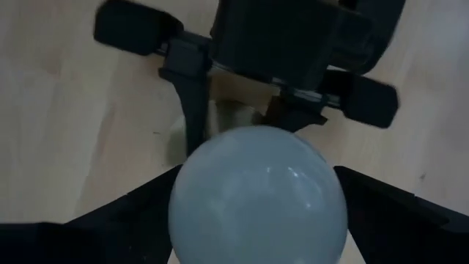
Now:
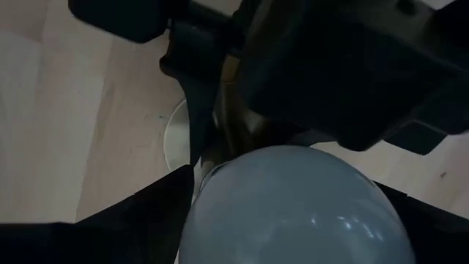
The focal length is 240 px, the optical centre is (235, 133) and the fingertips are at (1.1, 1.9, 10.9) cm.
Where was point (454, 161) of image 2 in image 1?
[429, 161]
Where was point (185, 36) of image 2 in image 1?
[177, 49]
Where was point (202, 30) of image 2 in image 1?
[190, 43]
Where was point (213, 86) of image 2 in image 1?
[200, 84]
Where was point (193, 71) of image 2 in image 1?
[182, 71]
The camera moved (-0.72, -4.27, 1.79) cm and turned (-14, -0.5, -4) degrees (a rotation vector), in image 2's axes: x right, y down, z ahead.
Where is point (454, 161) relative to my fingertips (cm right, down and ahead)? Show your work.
Match in image 1: (429, 161)
Lens distortion: small
Without the rotation = (429, 161) rotated by (14, 0.5, 4) degrees = (431, 116)
Parallax in y = 116 - 161 = -45 px
Pixels from centre = 116 - 133 = -17 px
Depth = (focal length * move down - pixels from centre * move ahead) / parallax = (240 * (-4.27) - (-17) * 1.79) / (-45) = (-1024.8 - (-30.43)) / (-45) = -994.37 / (-45) = 22.1 cm
Right of the camera ≈ 20.5 cm
Down from the camera ≈ 2.7 cm
Offset = (right, down, depth) - fingertips = (20.5, 2.7, 22.1) - (1.1, 1.9, 10.9) = (19.4, 0.8, 11.2) cm
Is that point where the fingertips would close? no
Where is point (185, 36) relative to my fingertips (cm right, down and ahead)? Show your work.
Match in image 1: (177, 49)
Lens distortion: small
Without the rotation = (177, 49) rotated by (14, 0.5, 4) degrees = (181, -29)
Parallax in y = -29 - 36 = -65 px
Pixels from centre = -29 - 133 = -162 px
Depth = (focal length * move down - pixels from centre * move ahead) / parallax = (240 * (-4.27) - (-162) * 1.79) / (-65) = (-1024.8 - (-289.98)) / (-65) = -734.82 / (-65) = 11.3 cm
Right of the camera = (x - centre x) * depth / focal length = (185 - 235) * 11.3 / 240 = -2.4 cm
Down from the camera = (y - centre y) * depth / focal length = (36 - 133) * 11.3 / 240 = -4.6 cm
Offset = (right, down, depth) - fingertips = (-2.4, -4.6, 11.3) - (1.1, 1.9, 10.9) = (-3.5, -6.5, 0.4) cm
Is that point where the fingertips would close? no
